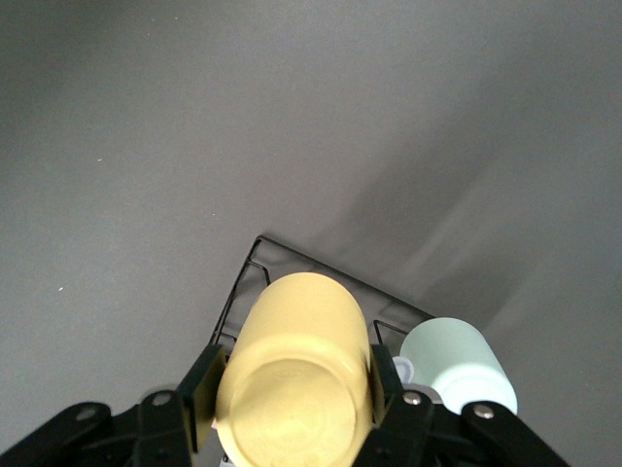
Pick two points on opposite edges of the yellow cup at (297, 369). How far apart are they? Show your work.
Actual size ≈ 5.3 cm
Edge pixels: (224, 369), (369, 369)
Apparent size = 369 − 224 = 145 px
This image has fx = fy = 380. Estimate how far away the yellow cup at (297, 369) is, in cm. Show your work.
Distance from the camera = focal length × actual size ÷ apparent size = 380 × 5.3 ÷ 145 = 13.9 cm
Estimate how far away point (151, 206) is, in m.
0.349
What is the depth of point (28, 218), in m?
0.341
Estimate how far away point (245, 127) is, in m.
0.343
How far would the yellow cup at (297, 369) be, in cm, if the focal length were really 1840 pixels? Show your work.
Distance from the camera = focal length × actual size ÷ apparent size = 1840 × 5.3 ÷ 145 = 67.3 cm
